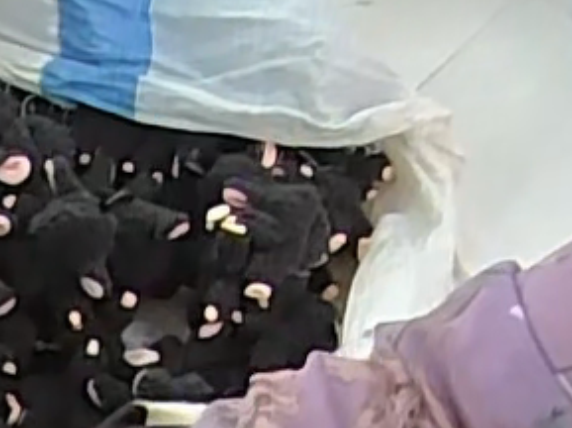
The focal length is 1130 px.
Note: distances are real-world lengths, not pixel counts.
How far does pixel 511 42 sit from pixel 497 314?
1.124m

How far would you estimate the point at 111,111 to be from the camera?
1.135 metres

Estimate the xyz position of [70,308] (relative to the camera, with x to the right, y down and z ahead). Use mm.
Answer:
(-186, 80, 988)

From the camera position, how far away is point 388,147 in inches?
45.00

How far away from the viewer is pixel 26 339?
98.5 cm

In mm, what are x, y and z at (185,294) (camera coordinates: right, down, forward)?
(-98, 77, 1114)

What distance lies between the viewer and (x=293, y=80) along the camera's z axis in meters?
1.087

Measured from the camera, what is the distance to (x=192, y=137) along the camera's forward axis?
112.5 centimetres

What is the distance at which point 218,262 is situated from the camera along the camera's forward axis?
3.354ft

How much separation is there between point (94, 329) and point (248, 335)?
139 mm

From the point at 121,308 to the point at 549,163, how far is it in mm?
573

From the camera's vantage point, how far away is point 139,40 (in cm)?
117.2

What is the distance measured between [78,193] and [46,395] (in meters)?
0.174

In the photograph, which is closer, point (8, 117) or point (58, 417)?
point (58, 417)

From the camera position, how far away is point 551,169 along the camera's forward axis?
134.9cm

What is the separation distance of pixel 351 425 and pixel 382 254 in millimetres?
658

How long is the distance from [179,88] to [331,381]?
761 mm

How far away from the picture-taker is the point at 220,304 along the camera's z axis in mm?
1019

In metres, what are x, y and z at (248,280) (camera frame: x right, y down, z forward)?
(-0.034, 0.058, 1.018)
